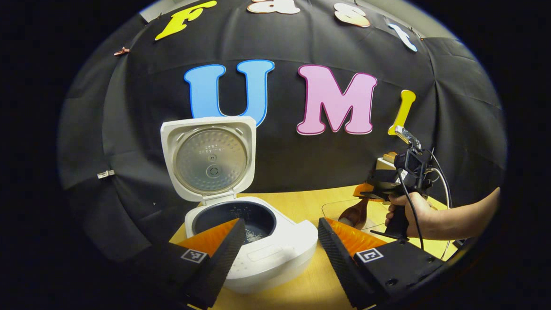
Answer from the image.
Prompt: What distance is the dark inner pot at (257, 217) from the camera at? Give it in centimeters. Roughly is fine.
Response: 42 centimeters.

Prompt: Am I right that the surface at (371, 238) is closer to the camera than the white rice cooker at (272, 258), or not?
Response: Yes.

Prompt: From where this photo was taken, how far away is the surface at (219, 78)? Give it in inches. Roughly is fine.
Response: 18 inches.

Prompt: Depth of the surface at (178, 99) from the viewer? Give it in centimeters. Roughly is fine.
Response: 47 centimeters.

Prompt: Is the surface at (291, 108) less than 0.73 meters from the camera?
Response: Yes.

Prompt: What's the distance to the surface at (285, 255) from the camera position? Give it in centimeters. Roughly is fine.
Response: 18 centimeters.

